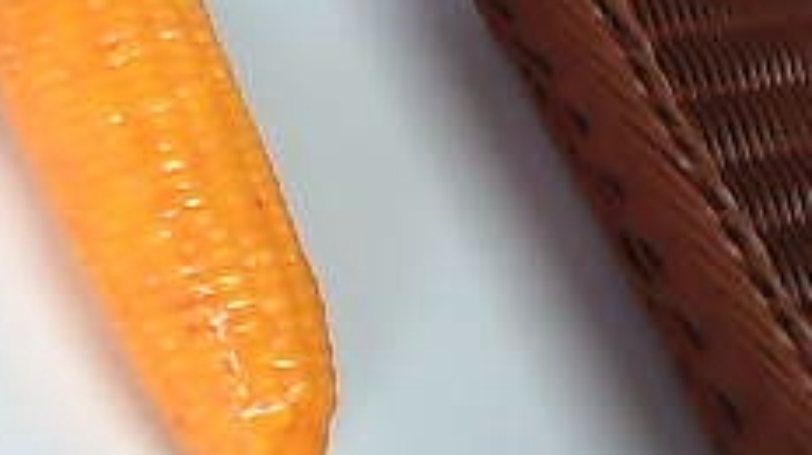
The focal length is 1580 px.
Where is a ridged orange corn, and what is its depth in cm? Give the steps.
Location: (138, 131)
Opposite edges: (77, 251), (270, 167)
Apparent size = √((270 − 77)² + (251 − 167)²) = 210 px
Real size ≈ 4.2 cm
Distance from the camera = focal length × real size ÷ apparent size = 1580 × 4.2 ÷ 210 = 31.6 cm
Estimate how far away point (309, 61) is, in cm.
42.0
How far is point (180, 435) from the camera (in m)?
0.314
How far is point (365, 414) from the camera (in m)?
0.365
